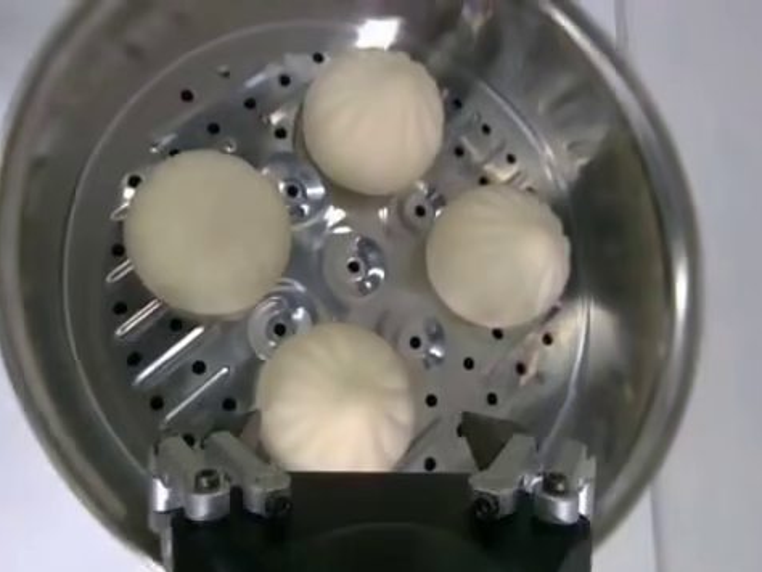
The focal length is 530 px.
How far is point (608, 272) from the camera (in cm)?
26.6
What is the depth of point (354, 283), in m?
0.272
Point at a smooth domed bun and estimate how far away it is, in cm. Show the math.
Position in the image: (373, 108)
Edges: (372, 50), (372, 193)
Span in the image = 193 - 50 = 143 px
Physical span ≈ 6.9 cm
Depth = focal length * physical span / span in the image = 530 * 6.9 / 143 = 25.6 cm
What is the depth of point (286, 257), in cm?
24.3
